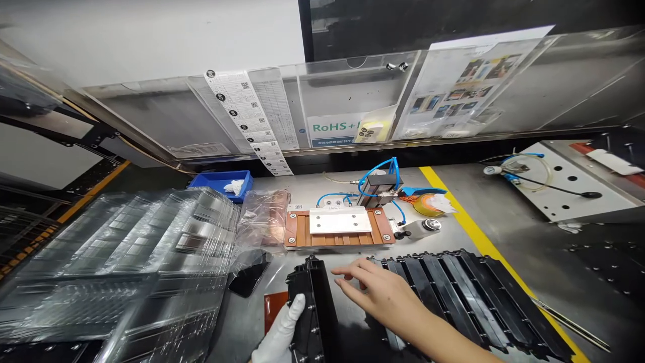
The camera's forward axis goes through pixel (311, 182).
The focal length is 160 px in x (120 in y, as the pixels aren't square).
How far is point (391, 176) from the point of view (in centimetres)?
42.2

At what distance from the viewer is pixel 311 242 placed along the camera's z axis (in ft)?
1.477

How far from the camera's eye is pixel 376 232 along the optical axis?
448 mm

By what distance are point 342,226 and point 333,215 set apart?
0.044 m

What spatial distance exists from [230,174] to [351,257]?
646 mm

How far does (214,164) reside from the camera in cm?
115.4

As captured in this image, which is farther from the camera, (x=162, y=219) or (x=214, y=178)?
(x=214, y=178)

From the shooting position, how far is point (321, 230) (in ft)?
1.443

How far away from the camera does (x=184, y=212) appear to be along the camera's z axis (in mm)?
478

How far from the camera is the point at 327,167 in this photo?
1877 millimetres

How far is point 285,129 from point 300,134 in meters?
0.051

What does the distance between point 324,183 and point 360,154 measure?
1.255 m

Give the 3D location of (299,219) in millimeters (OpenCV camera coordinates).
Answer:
(-38, 154, 497)

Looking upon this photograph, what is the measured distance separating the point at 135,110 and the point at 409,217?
94.3 cm

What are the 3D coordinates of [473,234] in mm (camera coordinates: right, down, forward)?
(517, 223, 508)

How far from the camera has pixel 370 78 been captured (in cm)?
36.3

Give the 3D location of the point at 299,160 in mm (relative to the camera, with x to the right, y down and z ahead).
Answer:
(-138, -322, 1760)

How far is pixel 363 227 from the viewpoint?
435 millimetres

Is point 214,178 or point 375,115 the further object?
point 214,178

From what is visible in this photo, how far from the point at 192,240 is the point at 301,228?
11.04 inches
